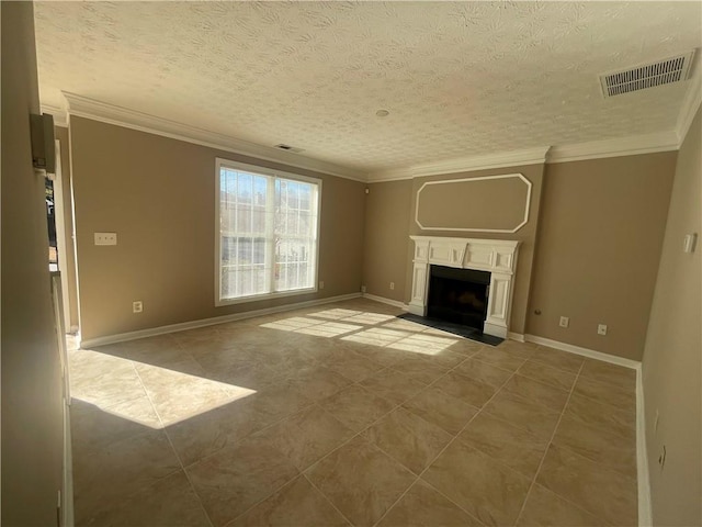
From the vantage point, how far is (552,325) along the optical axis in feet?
12.4

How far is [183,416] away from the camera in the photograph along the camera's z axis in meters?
2.09

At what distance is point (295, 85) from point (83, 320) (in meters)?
3.11

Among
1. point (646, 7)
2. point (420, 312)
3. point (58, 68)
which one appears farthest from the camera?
point (420, 312)

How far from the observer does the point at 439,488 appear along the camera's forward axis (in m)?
1.62

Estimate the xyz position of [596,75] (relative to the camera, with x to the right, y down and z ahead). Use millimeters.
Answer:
(1657, -1272, 2043)

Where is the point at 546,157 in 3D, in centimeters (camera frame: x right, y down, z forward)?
(241, -130, 372)

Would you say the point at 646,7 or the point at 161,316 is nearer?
the point at 646,7

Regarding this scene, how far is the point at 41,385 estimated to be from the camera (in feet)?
3.00

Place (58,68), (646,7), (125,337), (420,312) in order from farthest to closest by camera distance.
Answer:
(420,312) → (125,337) → (58,68) → (646,7)

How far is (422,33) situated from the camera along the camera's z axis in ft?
5.63

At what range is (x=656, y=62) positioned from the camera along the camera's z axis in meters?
1.85

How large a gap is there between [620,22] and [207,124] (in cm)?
351

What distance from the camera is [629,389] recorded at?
2.79 meters

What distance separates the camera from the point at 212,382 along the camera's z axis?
100 inches

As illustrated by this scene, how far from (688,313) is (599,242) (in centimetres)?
234

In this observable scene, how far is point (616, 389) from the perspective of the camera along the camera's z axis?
278cm

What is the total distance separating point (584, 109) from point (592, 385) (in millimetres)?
2477

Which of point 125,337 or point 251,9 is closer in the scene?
point 251,9

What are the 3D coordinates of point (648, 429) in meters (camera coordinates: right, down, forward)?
(1.91, 1.07, 1.94)

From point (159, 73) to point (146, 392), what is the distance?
2.46 m

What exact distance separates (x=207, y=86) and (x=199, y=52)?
51 cm

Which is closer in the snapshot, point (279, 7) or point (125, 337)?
point (279, 7)
